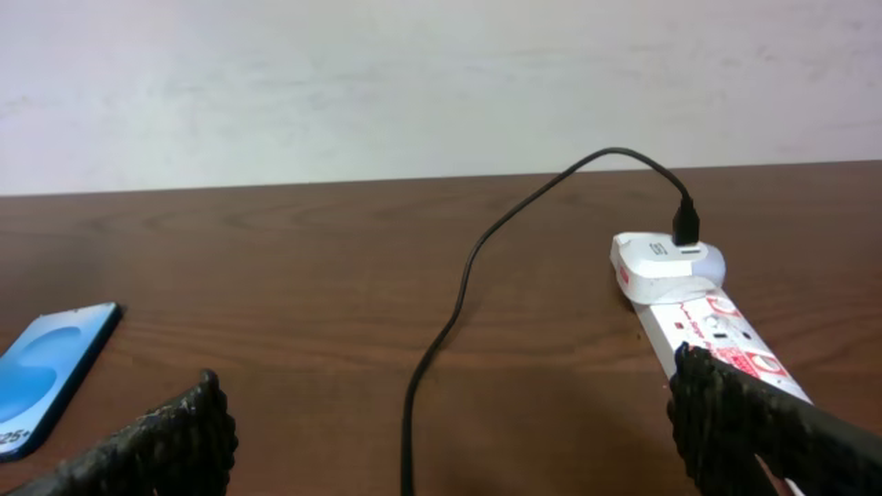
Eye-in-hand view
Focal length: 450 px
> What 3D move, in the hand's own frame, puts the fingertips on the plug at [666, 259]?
0.162 m right; 0.070 m down; 0.214 m forward
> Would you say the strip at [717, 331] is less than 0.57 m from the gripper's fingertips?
yes
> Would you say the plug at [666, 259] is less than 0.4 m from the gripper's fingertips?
yes
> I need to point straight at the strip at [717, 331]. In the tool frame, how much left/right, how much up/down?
0.186 m right; 0.104 m down
